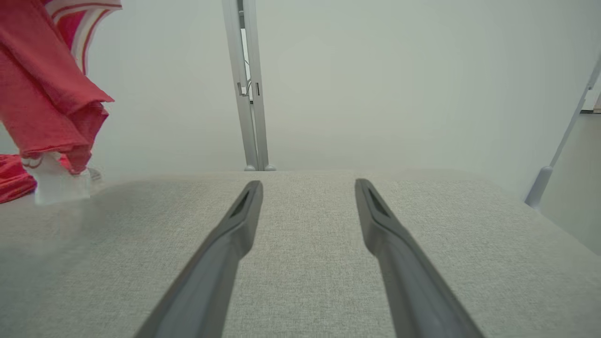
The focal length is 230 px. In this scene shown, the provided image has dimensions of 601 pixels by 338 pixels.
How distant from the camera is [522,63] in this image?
0.609 meters

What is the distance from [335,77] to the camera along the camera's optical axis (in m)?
0.650

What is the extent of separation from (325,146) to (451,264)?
529 mm

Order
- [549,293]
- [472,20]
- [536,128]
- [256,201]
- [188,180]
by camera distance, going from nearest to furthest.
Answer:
[256,201], [549,293], [188,180], [472,20], [536,128]

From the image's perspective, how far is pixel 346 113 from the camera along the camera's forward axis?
694mm

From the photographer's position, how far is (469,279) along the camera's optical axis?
233 mm

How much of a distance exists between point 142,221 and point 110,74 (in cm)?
59.9

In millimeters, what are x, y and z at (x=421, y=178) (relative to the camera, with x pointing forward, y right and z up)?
(430, 228, -20)

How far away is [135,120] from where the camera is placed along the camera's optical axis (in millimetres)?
725

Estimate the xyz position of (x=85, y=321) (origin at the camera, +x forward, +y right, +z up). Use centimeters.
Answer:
(19.7, -19.2, -13.8)

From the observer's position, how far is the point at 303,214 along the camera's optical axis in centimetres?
32.4

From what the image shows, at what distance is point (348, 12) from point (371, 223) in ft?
2.146

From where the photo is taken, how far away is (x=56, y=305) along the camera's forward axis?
20.8 centimetres

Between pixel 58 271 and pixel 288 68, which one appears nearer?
pixel 58 271

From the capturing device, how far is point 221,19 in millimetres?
597

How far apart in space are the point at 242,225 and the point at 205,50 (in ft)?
2.261

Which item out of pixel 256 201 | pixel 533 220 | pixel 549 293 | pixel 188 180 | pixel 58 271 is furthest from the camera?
pixel 188 180

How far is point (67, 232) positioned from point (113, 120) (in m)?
0.565

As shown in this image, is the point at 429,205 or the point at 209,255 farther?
the point at 429,205

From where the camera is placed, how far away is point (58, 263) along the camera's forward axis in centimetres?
25.3

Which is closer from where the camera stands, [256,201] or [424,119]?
[256,201]

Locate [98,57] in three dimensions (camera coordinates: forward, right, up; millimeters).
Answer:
(644, -580, 320)

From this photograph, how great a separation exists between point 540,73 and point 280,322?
904 millimetres
